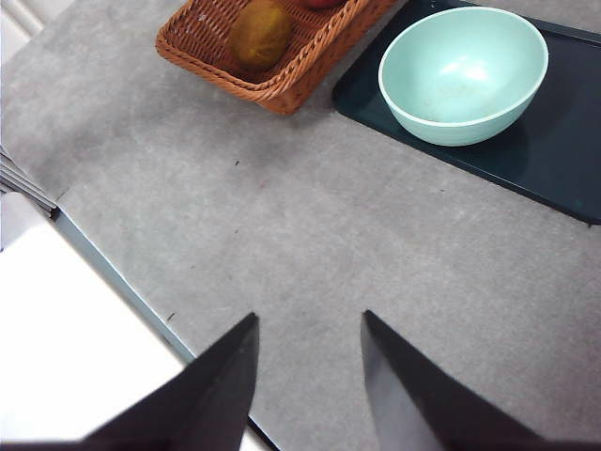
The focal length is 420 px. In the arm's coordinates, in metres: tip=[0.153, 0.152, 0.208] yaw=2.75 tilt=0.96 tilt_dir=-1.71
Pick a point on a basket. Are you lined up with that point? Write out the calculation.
Basket: pixel (192, 39)
Where the gripper would land, going straight down: (403, 414)
Error right in the picture ≈ -0.181 m
Error up in the picture ≈ 0.381 m
Picture right, in the arm's axes = (cos(yaw), sin(yaw)) = (cos(2.75), sin(2.75)) = (-0.924, 0.382)
Picture up, in the arm's axes = (-sin(yaw), cos(yaw)) = (-0.382, -0.924)
Move = error right × picture right + error up × picture up = -0.181 × (-0.924, 0.382) + 0.381 × (-0.382, -0.924) = (0.022, -0.421) m
Goal = tip + move = (0.153, 0.152) + (0.022, -0.421) = (0.175, -0.269) m
Length of the move = √(0.022² + (-0.421)²) = 0.422 m
Lined up (within 0.02 m)? 0.422 ≥ 0.02, so no
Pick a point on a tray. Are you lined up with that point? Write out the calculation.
Tray: pixel (546, 157)
Where the gripper would land, going straight down: (403, 414)
Error right in the picture ≈ 0.128 m
Error up in the picture ≈ 0.175 m
Picture right, in the arm's axes = (cos(yaw), sin(yaw)) = (cos(2.75), sin(2.75)) = (-0.924, 0.382)
Picture up, in the arm's axes = (-sin(yaw), cos(yaw)) = (-0.382, -0.924)
Move = error right × picture right + error up × picture up = 0.128 × (-0.924, 0.382) + 0.175 × (-0.382, -0.924) = (-0.185, -0.113) m
Goal = tip + move = (0.153, 0.152) + (-0.185, -0.113) = (-0.032, 0.039) m
Length of the move = √((-0.185)² + (-0.113)²) = 0.217 m
Lined up (within 0.02 m)? 0.217 ≥ 0.02, so no
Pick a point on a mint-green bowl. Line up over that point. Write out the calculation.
Mint-green bowl: pixel (464, 70)
Where the gripper would land, going straight down: (403, 414)
Error right in the picture ≈ 0.086 m
Error up in the picture ≈ 0.271 m
Picture right, in the arm's axes = (cos(yaw), sin(yaw)) = (cos(2.75), sin(2.75)) = (-0.924, 0.382)
Picture up, in the arm's axes = (-sin(yaw), cos(yaw)) = (-0.382, -0.924)
Move = error right × picture right + error up × picture up = 0.086 × (-0.924, 0.382) + 0.271 × (-0.382, -0.924) = (-0.183, -0.218) m
Goal = tip + move = (0.153, 0.152) + (-0.183, -0.218) = (-0.030, -0.066) m
Length of the move = √((-0.183)² + (-0.218)²) = 0.285 m
Already lined up (within 0.02 m)? 0.285 ≥ 0.02, so no
